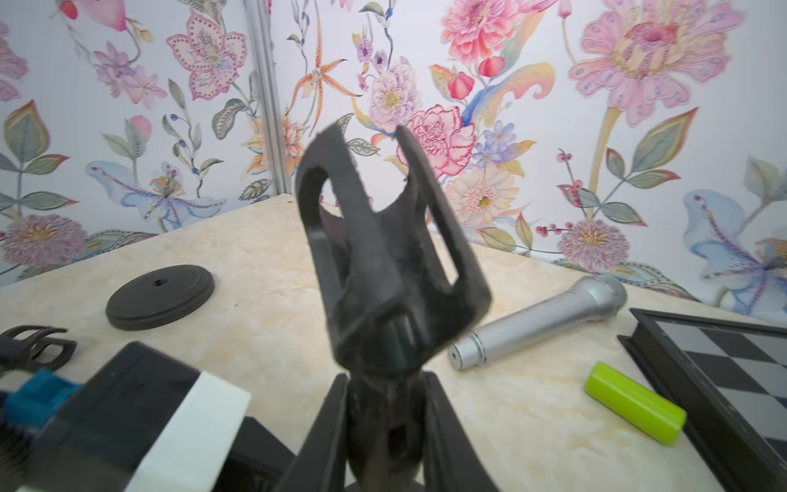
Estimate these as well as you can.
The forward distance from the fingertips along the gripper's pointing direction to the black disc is 21.9 centimetres.
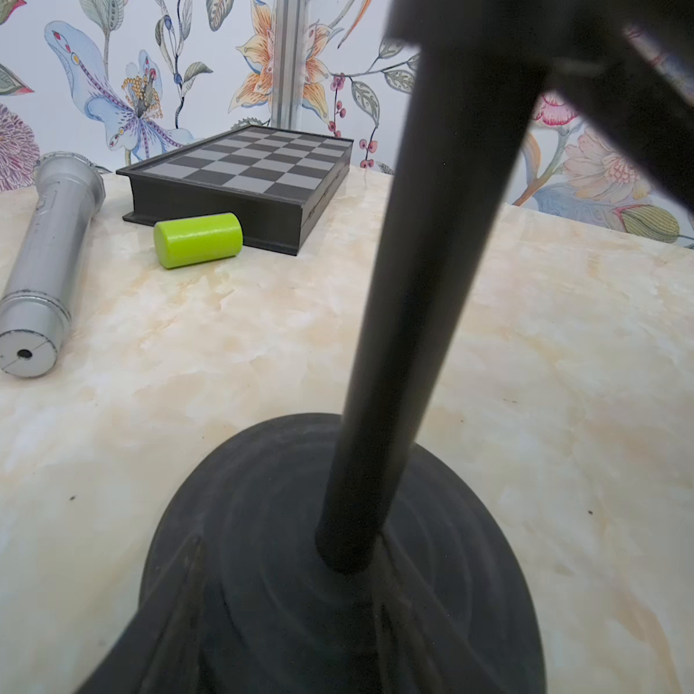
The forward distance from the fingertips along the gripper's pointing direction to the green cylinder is 20.8 centimetres.
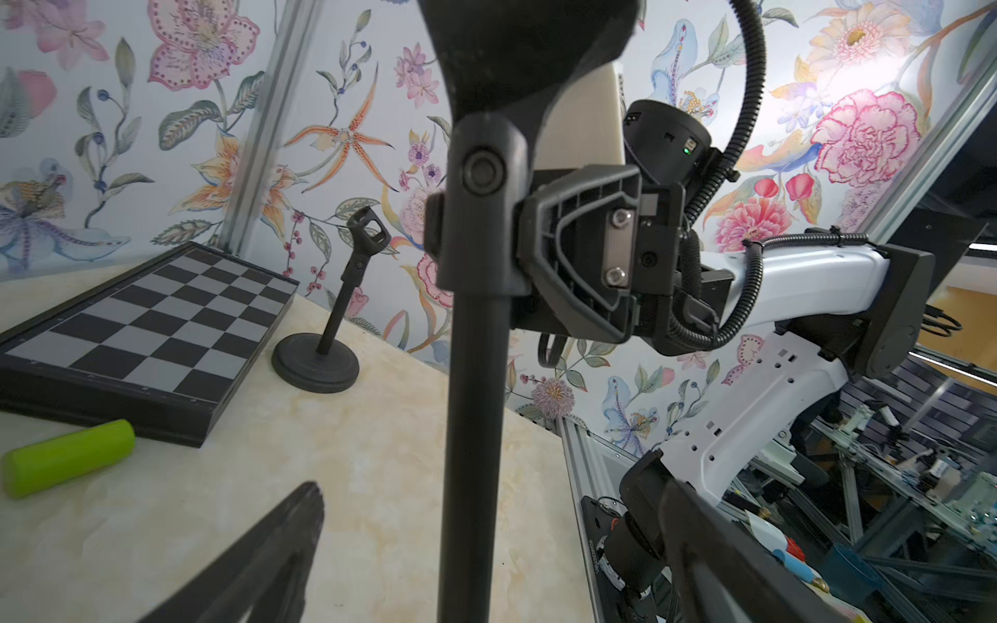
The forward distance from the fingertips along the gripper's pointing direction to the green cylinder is 12.0 centimetres.
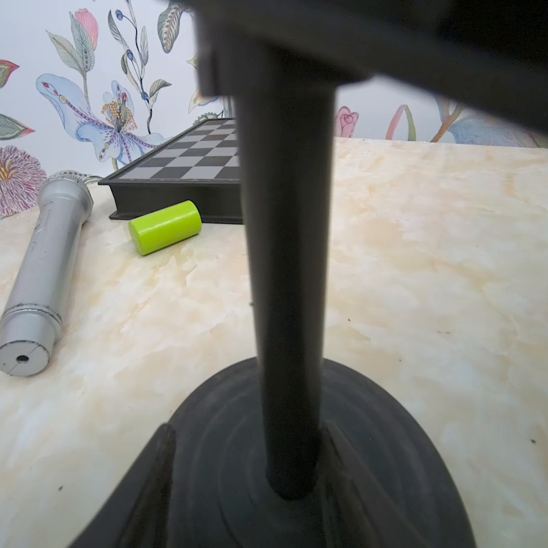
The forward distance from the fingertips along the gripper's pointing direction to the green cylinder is 18.7 centimetres.
